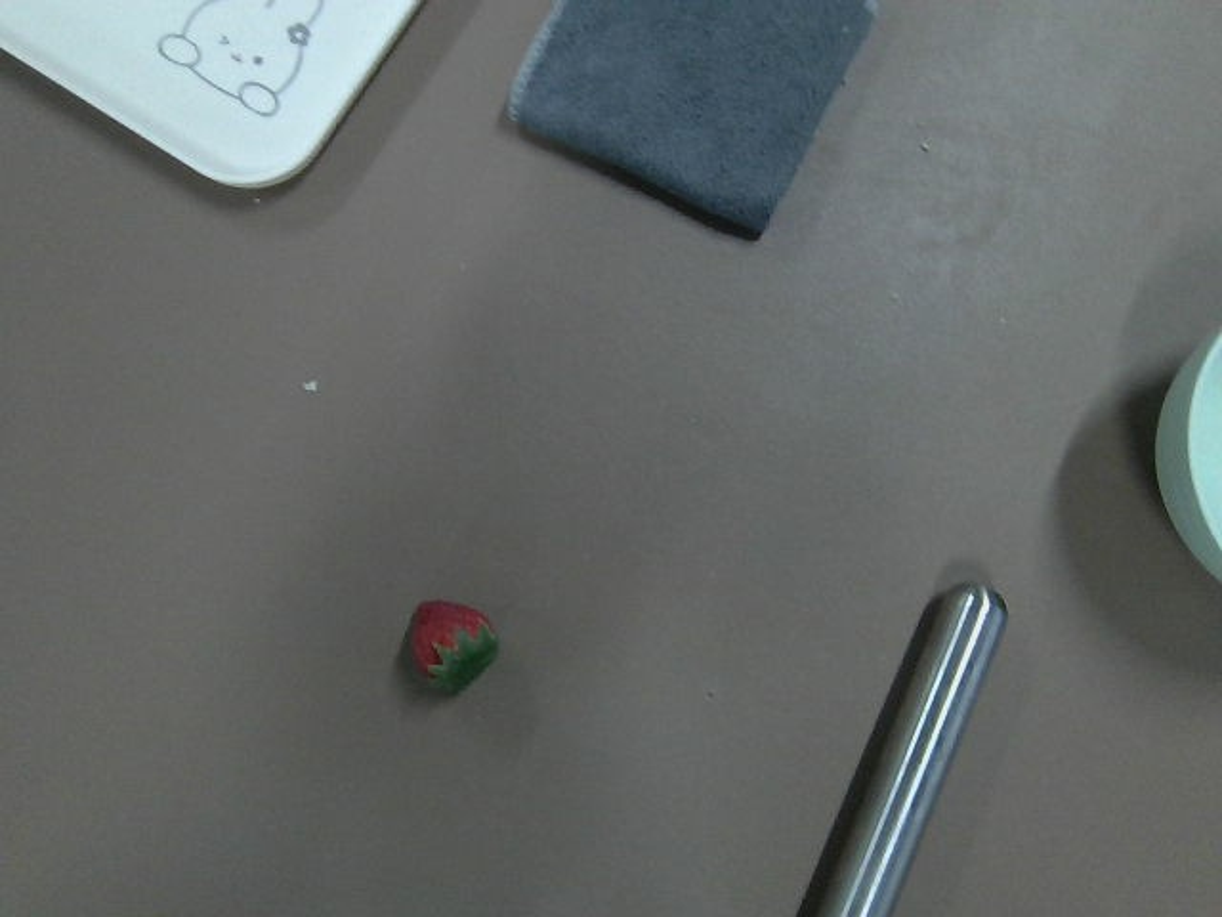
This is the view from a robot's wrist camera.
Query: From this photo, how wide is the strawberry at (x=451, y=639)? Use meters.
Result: 0.035 m
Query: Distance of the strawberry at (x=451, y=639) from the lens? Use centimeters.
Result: 32.5 cm
